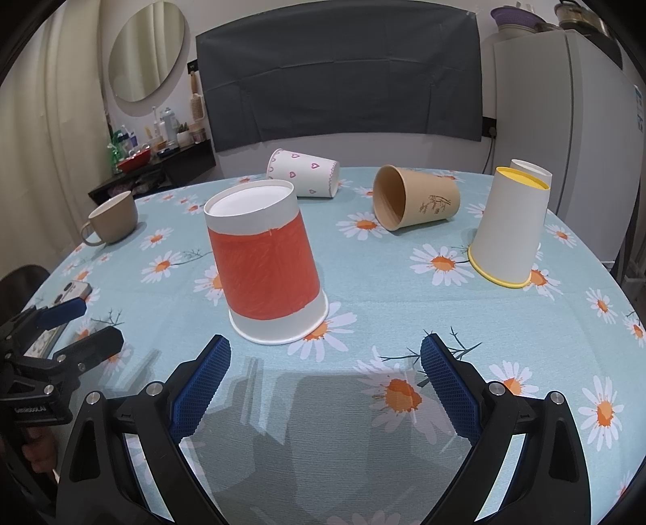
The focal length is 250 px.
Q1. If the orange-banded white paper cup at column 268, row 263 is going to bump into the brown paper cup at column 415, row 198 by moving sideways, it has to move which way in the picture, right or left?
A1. right

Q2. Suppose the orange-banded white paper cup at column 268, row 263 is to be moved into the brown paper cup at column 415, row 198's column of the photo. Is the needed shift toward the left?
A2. no

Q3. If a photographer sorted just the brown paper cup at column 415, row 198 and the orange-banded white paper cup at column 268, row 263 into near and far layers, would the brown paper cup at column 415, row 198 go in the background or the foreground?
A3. the background

